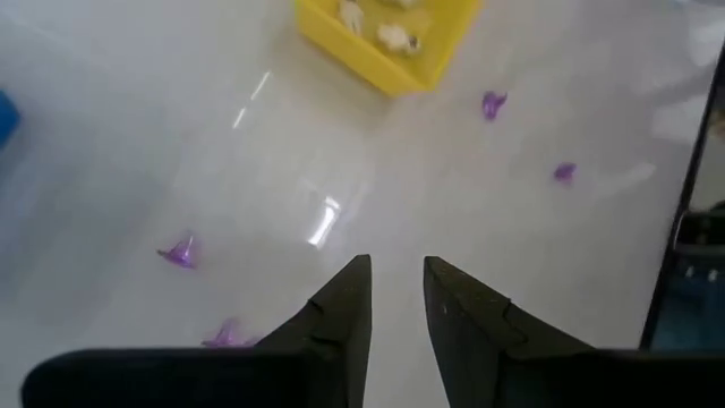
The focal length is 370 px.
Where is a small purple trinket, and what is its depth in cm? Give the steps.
Pixel: (494, 101)
Endpoints: (490, 121), (495, 93)
Span in the image = sqrt((495 - 490)^2 + (121 - 93)^2) = 28 px
Physical span: about 2.6 cm
Depth = focal length * physical span / span in the image = 370 * 2.6 / 28 = 34.4 cm
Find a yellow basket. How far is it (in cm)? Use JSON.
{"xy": [436, 20], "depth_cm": 30.0}
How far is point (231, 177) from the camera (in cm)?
25.1
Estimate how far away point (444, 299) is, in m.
0.086
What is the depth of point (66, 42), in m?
0.225
